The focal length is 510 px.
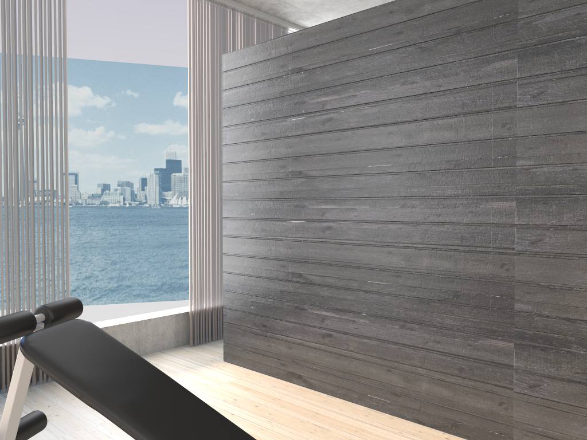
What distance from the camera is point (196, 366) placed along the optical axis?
345 cm

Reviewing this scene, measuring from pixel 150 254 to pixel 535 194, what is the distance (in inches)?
1227

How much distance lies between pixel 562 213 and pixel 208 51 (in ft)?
9.58

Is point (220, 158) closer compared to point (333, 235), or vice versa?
point (333, 235)

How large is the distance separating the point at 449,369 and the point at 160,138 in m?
31.1

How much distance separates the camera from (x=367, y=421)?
8.47ft

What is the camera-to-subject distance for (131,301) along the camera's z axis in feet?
103

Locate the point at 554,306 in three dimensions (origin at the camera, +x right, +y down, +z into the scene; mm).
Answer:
(1081, 358, 2110)

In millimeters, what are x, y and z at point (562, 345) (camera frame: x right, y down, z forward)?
(1107, 518, 2091)

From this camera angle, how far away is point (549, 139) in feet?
6.92

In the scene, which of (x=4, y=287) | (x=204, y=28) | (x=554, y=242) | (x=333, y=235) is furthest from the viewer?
(x=4, y=287)

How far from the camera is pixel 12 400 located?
1.72 meters

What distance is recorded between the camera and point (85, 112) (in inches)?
1192

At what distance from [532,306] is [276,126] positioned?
1.79 m

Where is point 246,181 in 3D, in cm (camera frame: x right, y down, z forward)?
(-31, -26, 339)

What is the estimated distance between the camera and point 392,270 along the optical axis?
2639 millimetres

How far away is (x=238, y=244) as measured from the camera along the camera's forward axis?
345cm

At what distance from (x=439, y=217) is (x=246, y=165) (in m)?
1.42

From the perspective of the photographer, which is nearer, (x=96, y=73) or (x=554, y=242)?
(x=554, y=242)

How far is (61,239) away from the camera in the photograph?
319cm

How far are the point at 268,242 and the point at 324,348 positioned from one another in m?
0.75

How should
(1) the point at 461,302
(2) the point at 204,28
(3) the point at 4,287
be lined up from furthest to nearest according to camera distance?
(3) the point at 4,287, (2) the point at 204,28, (1) the point at 461,302

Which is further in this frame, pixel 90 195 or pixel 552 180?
pixel 90 195
